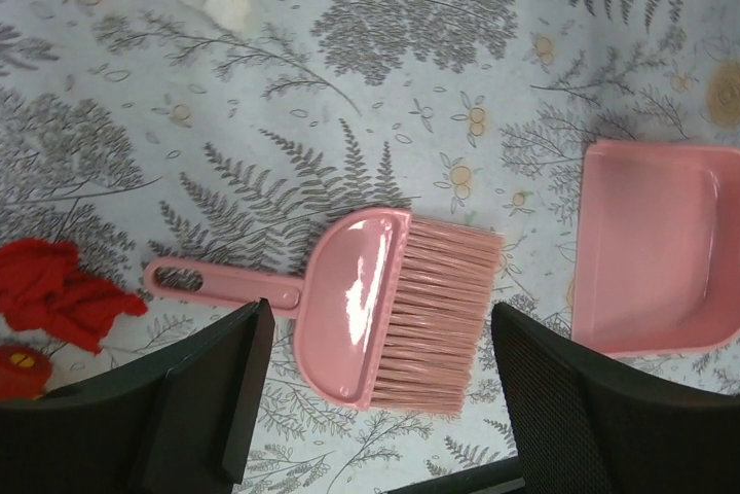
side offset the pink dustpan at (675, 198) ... 20.8 centimetres to the right
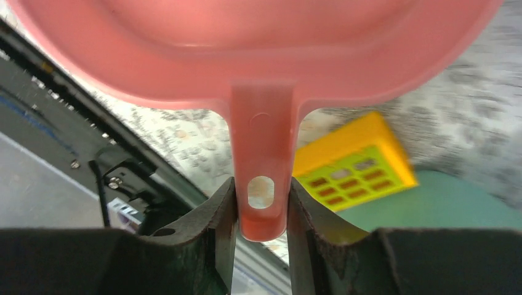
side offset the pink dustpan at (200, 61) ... 2.3 centimetres to the left
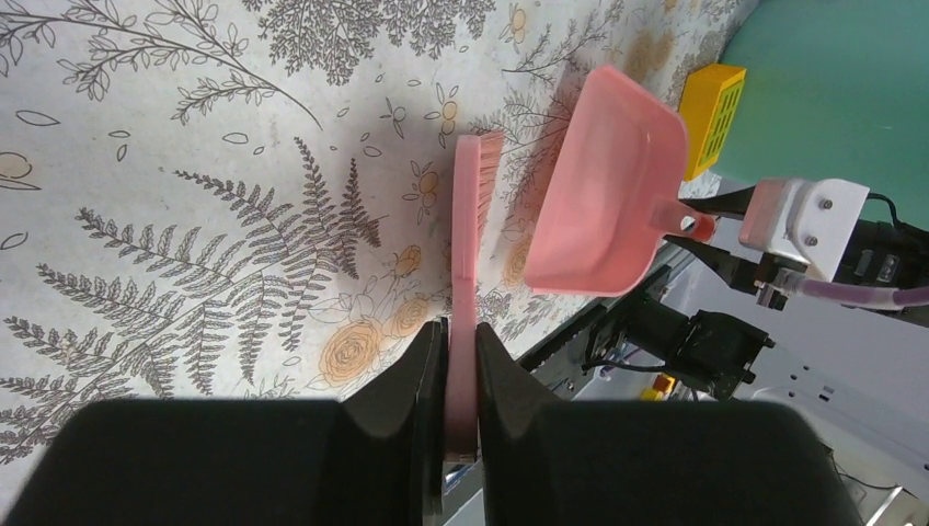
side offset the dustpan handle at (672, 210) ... 15.8 centimetres to the right
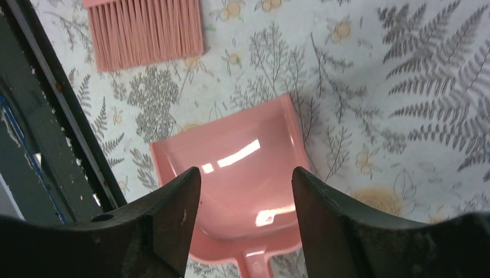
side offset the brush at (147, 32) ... 9.5 centimetres to the left
